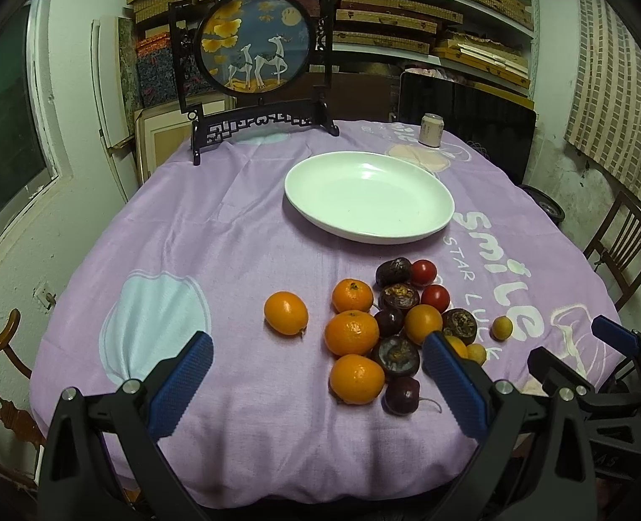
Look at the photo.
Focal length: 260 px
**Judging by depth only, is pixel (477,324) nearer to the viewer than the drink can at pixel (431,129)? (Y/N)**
Y.

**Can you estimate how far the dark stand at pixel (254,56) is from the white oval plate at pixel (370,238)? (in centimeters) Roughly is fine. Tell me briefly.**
Roughly 54 cm in a straight line.

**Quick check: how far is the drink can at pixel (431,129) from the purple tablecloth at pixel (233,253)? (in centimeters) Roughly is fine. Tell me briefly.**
Estimated: 61 cm.

